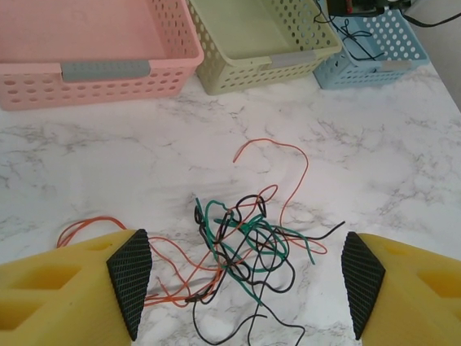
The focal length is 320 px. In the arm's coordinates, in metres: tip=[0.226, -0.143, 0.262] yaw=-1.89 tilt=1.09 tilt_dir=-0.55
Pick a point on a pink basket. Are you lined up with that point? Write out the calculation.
Pink basket: at (85, 28)
Going straight down, the gripper lands at: (139, 304)
Gap right in the image ≈ -0.124 m
Gap up in the image ≈ 0.310 m
Image right, in the arm's axes = (cos(yaw), sin(yaw)) = (cos(-1.89), sin(-1.89)) = (-0.314, -0.949)
Image up, in the arm's axes = (-sin(yaw), cos(yaw)) = (0.949, -0.314)
Move = gap right × image right + gap up × image up = -0.124 × (-0.314, -0.949) + 0.310 × (0.949, -0.314) = (0.333, 0.020) m
Goal = tip + move = (0.226, -0.143) + (0.333, 0.020) = (0.559, -0.123) m
Length of the move = √(0.333² + 0.020²) = 0.334 m
Lined up (within 0.02 m)? 0.334 ≥ 0.02, so no
